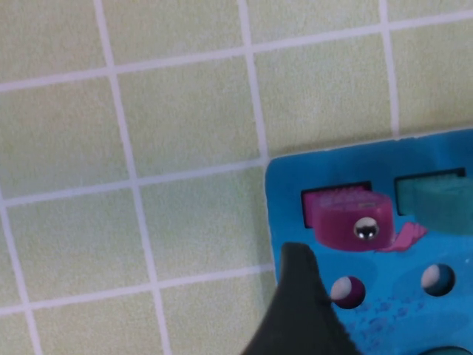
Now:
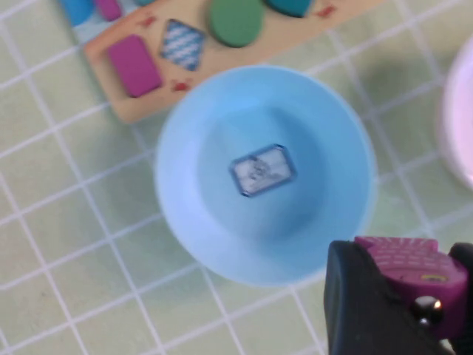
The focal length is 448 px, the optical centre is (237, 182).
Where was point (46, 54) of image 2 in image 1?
out of view
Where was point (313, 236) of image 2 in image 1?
out of view
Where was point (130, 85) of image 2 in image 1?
out of view
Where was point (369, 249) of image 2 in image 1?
on the gripper
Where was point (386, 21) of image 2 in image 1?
out of view
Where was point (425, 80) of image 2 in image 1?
out of view
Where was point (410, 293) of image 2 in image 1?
on the gripper
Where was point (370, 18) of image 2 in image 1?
out of view
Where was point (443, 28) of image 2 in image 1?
out of view
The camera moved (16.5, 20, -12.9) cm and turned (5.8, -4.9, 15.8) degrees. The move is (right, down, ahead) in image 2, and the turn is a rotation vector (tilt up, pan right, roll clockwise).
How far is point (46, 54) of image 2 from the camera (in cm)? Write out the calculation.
Same point in image 1: out of view, so can't triangulate
Depth by eye ≈ 29.5 cm
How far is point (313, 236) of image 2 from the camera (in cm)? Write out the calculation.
Same point in image 1: out of view, so can't triangulate
Depth by eye ≈ 27.2 cm
